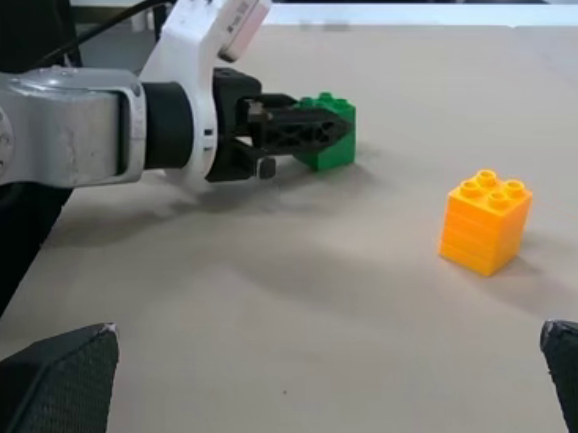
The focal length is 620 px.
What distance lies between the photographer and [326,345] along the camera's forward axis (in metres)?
0.27

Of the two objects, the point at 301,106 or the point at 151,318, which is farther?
the point at 301,106

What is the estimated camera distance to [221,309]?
0.29 m

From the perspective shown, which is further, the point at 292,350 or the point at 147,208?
the point at 147,208

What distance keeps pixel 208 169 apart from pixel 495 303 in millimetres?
169

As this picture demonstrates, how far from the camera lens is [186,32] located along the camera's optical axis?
0.35m

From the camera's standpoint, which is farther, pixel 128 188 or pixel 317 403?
pixel 128 188

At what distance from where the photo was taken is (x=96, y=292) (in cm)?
30.3

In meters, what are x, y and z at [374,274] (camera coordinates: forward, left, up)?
(0.313, -0.043, -0.030)

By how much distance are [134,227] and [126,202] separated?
0.101 feet

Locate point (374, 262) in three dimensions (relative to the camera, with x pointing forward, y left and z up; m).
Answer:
(0.323, -0.044, -0.024)

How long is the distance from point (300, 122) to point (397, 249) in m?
0.10

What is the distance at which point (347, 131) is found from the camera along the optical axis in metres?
0.41

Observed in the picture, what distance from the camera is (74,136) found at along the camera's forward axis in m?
0.31

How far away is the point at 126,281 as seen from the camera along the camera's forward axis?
0.31 meters

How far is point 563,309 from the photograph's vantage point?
11.42 inches

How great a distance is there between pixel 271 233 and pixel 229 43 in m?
0.11

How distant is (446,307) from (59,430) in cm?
24.1

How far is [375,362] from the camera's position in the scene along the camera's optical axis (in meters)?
0.26

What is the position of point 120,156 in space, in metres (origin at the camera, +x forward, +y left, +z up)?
(0.332, 0.090, 0.031)

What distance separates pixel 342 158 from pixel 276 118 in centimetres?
6.5
